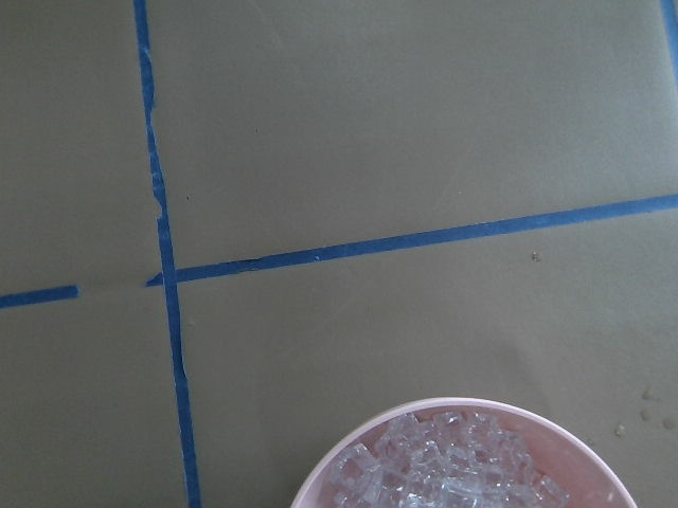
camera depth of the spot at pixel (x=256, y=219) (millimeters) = 373
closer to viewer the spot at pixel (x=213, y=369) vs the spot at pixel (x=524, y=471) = spot at pixel (x=524, y=471)
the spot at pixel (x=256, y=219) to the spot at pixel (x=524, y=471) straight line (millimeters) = 253
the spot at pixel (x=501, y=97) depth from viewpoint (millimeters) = 371
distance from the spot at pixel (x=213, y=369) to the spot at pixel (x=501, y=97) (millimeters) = 299
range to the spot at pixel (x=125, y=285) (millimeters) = 374
